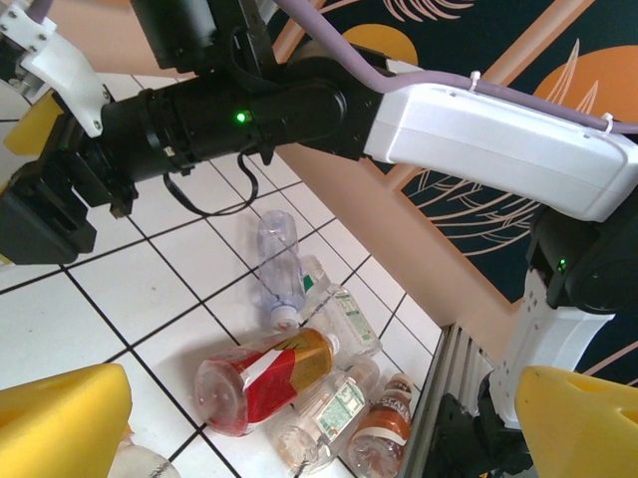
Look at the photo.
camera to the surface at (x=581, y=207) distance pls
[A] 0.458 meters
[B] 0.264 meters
[B]
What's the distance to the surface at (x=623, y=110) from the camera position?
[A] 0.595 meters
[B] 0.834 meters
[A]
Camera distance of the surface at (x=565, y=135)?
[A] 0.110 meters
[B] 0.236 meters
[B]
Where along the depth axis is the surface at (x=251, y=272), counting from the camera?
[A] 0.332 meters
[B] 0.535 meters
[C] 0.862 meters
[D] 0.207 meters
[B]
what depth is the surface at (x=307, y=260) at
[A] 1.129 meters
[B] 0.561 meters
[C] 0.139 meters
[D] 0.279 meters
[B]
